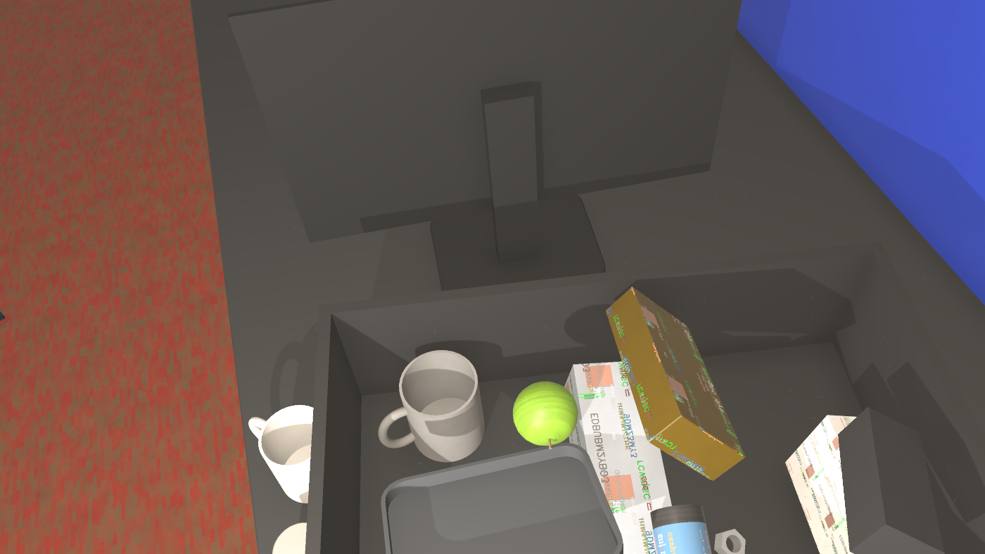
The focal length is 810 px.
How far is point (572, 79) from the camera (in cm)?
90.9
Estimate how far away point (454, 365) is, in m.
0.91
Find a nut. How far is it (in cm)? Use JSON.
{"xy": [735, 540], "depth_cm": 80.9}
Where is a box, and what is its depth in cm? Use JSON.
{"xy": [672, 387], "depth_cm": 72.4}
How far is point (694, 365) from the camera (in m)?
0.81
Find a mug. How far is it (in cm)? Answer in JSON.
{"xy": [437, 395], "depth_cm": 95.7}
